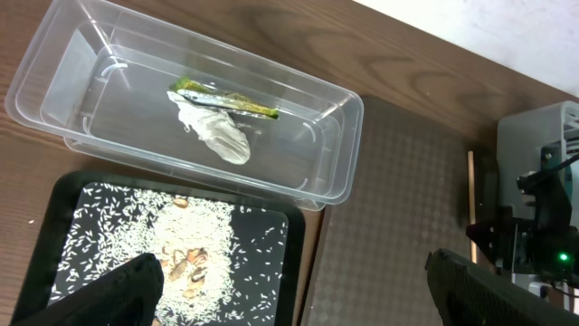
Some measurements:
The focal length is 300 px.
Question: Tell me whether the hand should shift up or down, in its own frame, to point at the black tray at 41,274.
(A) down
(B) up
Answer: A

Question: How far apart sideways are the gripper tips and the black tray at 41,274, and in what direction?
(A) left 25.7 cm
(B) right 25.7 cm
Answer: A

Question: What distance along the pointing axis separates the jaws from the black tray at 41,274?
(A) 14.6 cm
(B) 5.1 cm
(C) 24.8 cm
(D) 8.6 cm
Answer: A

